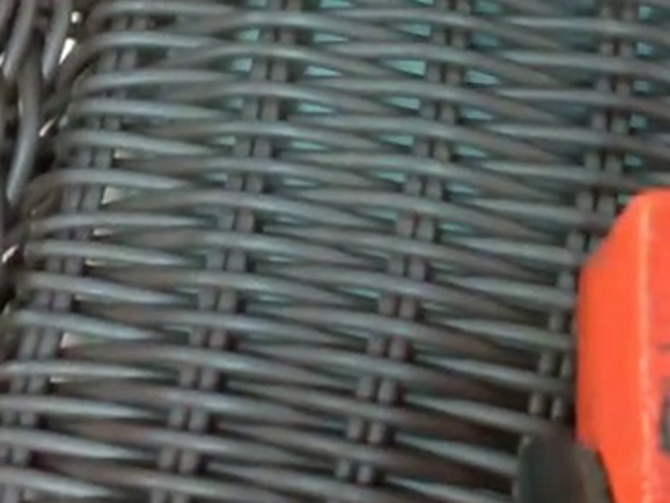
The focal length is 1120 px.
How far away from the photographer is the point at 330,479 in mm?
151

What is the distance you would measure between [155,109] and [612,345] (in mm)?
82

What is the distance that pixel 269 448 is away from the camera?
15.4 centimetres

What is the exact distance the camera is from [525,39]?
0.16m

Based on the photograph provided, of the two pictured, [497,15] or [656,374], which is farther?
[497,15]

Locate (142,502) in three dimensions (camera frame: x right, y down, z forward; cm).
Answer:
(-2.6, 3.4, 15.7)

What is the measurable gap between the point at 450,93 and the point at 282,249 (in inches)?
1.29

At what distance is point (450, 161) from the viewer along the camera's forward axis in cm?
15.8

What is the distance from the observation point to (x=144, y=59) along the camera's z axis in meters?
0.17

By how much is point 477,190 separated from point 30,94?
67mm

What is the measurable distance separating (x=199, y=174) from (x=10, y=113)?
0.096 ft

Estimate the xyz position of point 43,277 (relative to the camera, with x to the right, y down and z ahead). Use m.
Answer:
(-0.041, 0.004, 0.163)

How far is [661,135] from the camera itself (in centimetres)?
15.4

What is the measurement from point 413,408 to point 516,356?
0.051 feet

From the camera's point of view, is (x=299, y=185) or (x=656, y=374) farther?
(x=299, y=185)

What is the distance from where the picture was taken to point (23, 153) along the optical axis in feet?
0.54

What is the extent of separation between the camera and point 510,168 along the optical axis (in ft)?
0.51

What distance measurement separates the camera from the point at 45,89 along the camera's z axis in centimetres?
17.0

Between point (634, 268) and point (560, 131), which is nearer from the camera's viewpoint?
point (634, 268)

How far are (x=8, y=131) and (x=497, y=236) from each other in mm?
73

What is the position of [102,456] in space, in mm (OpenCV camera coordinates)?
(-32, 28, 157)
